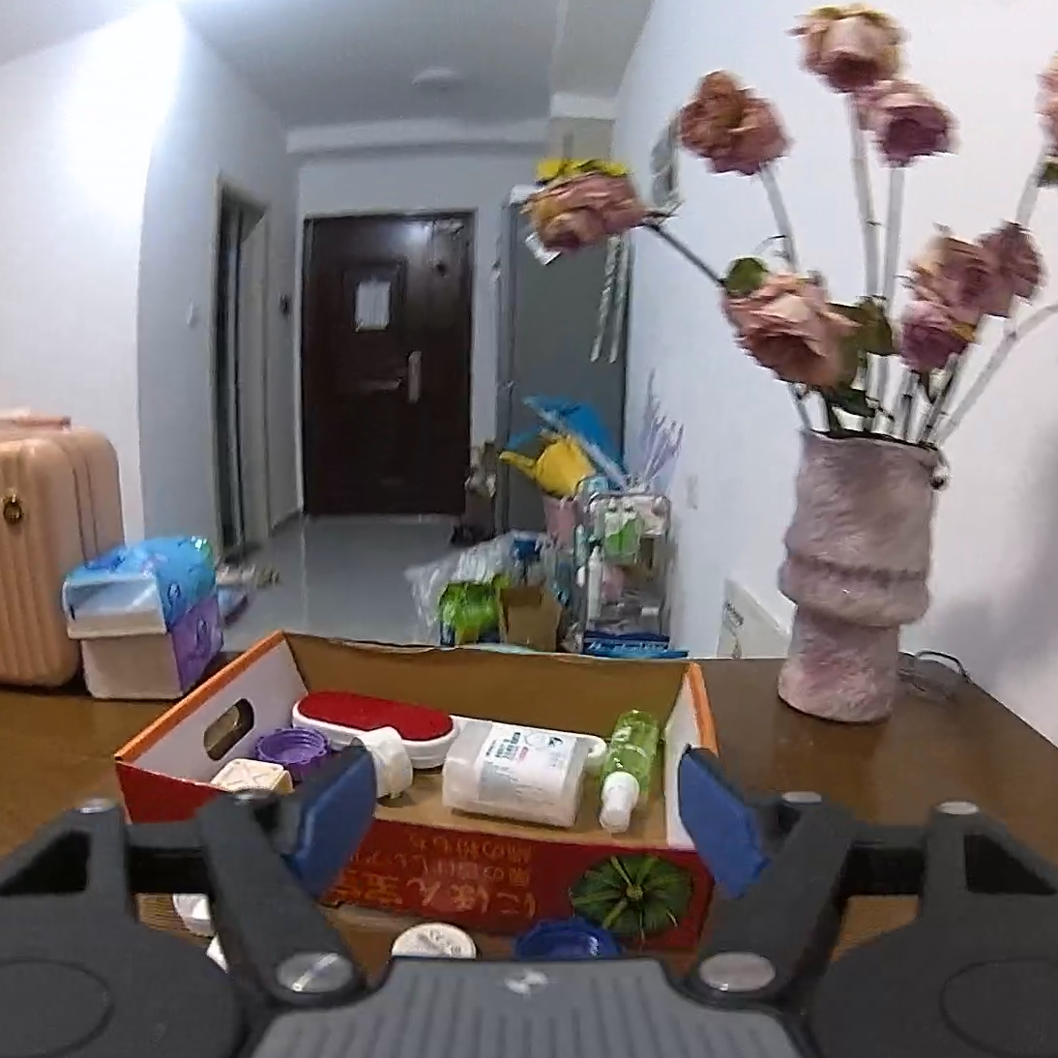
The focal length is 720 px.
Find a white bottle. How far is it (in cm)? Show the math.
Location: (517, 770)
Edges: (443, 763), (582, 783)
Size in pixels = √((582 − 443)² + (783 − 763)²) = 140 px
Real size ≈ 8.6 cm
Distance = focal length × real size ÷ size in pixels = 720 × 8.6 ÷ 140 = 44.2 cm
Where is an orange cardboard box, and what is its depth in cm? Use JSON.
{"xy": [449, 890], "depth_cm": 33.3}
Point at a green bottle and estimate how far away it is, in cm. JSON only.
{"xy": [628, 749], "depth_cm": 46.8}
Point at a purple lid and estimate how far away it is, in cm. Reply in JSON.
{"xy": [291, 749], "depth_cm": 47.3}
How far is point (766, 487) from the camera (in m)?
1.37
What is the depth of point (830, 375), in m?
0.38
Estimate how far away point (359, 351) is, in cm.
458.9
